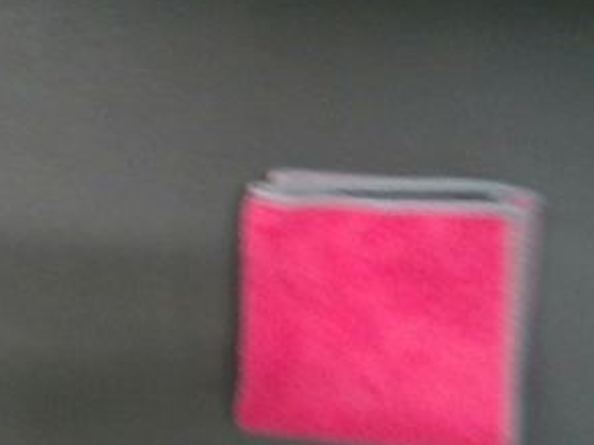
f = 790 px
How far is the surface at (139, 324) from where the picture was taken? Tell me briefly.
Approximately 15.0in.
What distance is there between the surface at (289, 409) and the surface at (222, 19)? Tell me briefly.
Close to 7.2in.
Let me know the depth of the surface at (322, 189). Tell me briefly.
Close to 14.1in.
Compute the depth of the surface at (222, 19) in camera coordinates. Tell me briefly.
Its depth is about 14.3in.
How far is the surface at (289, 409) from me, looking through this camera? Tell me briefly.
Maybe 14.3in.
